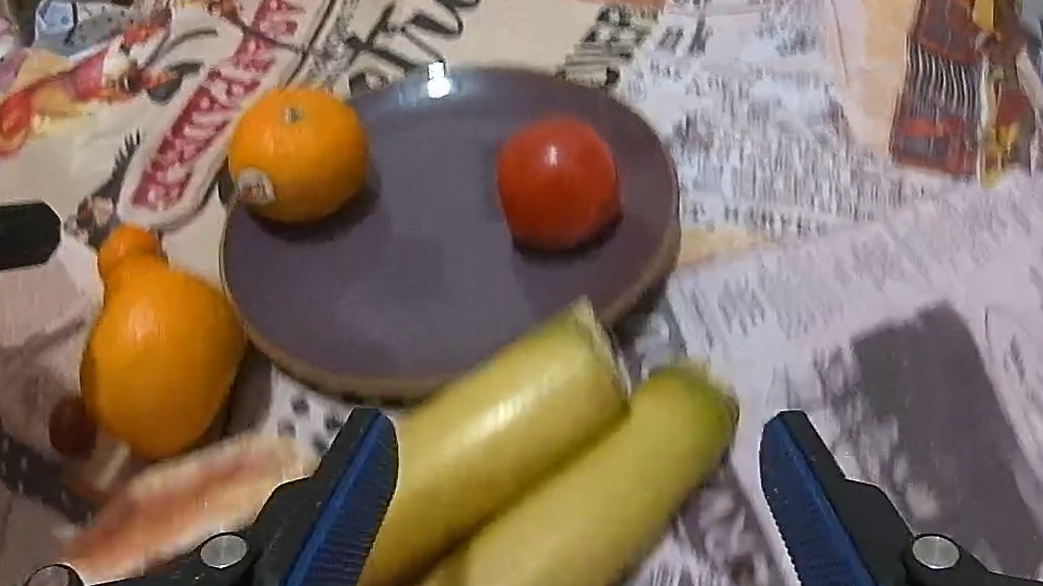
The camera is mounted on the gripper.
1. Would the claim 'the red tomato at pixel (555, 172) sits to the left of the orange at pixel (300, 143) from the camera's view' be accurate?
No
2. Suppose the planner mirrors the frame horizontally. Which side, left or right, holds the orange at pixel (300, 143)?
Right
